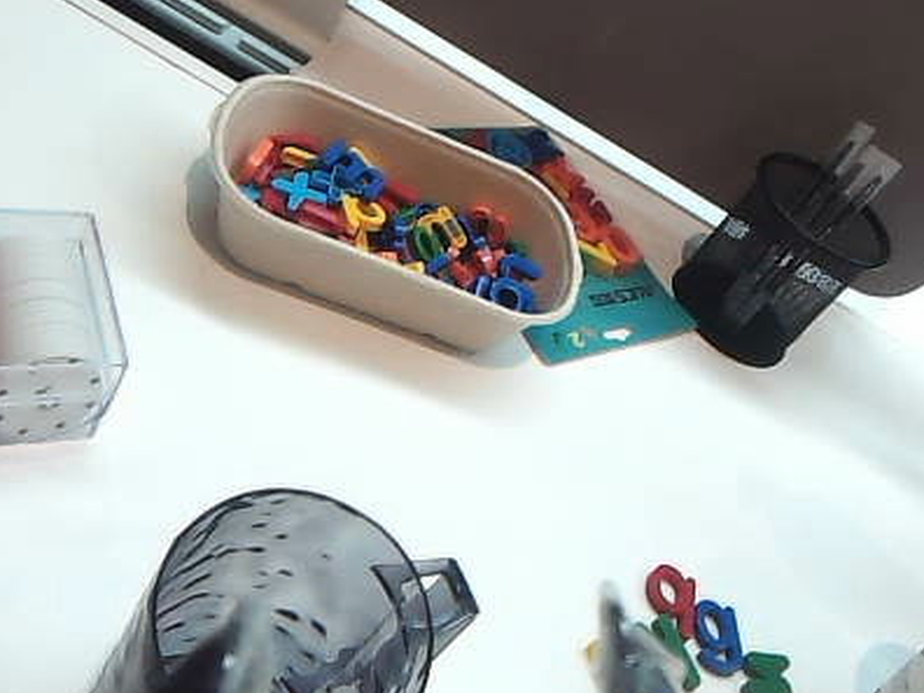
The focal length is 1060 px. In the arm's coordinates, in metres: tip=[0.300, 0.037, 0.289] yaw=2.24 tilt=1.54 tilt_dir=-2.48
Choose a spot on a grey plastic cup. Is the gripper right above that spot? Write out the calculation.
Grey plastic cup: pixel (281, 635)
Spot straight below the gripper: below the image
Offset right in the image ≈ 0.039 m
Offset up in the image ≈ 0.146 m
Image right, in the arm's axes = (cos(yaw), sin(yaw)) = (cos(2.24), sin(2.24)) = (-0.620, 0.784)
Image up, in the arm's axes = (-sin(yaw), cos(yaw)) = (-0.784, -0.620)
Move = offset right × image right + offset up × image up = 0.039 × (-0.620, 0.784) + 0.146 × (-0.784, -0.620) = (-0.139, -0.060) m
Target = tip + move = (0.300, 0.037) + (-0.139, -0.060) = (0.161, -0.023) m
Length of the move = √((-0.139)² + (-0.060)²) = 0.151 m
Lined up (within 0.02 m)? 0.151 ≥ 0.02, so no
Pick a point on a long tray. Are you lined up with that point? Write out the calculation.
Long tray: pixel (395, 229)
Spot straight below the gripper: below the image
Offset right in the image ≈ 0.044 m
Offset up in the image ≈ 0.365 m
Image right, in the arm's axes = (cos(yaw), sin(yaw)) = (cos(2.24), sin(2.24)) = (-0.620, 0.784)
Image up, in the arm's axes = (-sin(yaw), cos(yaw)) = (-0.784, -0.620)
Move = offset right × image right + offset up × image up = 0.044 × (-0.620, 0.784) + 0.365 × (-0.784, -0.620) = (-0.313, -0.192) m
Target = tip + move = (0.300, 0.037) + (-0.313, -0.192) = (-0.013, -0.155) m
Length of the move = √((-0.313)² + (-0.192)²) = 0.367 m
Lined up (within 0.02 m)? 0.367 ≥ 0.02, so no
